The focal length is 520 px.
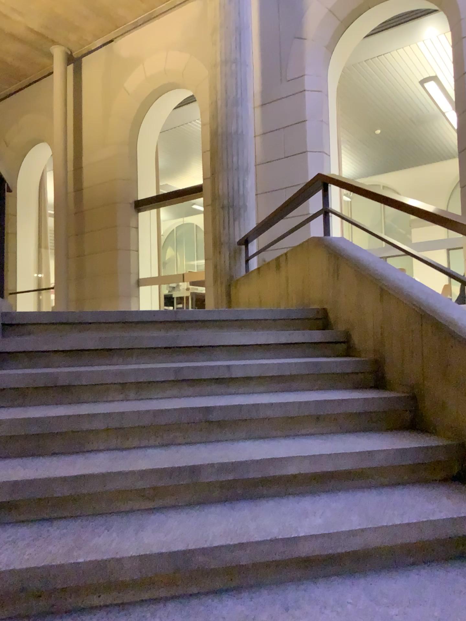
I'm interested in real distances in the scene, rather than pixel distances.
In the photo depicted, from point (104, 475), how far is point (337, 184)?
2.28 m

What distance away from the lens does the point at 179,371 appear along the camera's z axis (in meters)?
2.49

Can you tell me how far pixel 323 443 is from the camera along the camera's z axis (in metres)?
1.99

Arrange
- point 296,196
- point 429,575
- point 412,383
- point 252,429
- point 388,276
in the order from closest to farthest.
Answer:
1. point 429,575
2. point 252,429
3. point 412,383
4. point 388,276
5. point 296,196

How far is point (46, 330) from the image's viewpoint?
2.85 metres

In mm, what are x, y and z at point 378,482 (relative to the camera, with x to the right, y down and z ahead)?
(553, 675, 1951)

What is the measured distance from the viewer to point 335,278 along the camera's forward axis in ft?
10.6

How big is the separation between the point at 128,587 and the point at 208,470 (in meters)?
0.48

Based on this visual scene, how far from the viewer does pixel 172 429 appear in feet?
7.15

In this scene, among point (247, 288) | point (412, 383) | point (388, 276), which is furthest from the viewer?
point (247, 288)

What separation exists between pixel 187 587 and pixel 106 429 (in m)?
0.78

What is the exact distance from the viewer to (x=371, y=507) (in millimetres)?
1733

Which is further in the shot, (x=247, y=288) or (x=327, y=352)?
(x=247, y=288)

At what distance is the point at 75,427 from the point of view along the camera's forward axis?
2053mm

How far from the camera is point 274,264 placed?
14.5 feet

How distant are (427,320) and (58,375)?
65.6 inches

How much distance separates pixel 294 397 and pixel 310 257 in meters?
1.49

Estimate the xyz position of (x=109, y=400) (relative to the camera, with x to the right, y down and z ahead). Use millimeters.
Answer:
(-531, 418, 2240)

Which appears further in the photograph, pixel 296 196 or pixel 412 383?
pixel 296 196

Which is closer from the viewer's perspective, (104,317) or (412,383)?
(412,383)

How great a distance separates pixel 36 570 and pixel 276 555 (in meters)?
0.68

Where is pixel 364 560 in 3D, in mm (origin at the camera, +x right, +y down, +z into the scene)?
(417, 811, 1635)

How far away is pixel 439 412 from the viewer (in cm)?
219
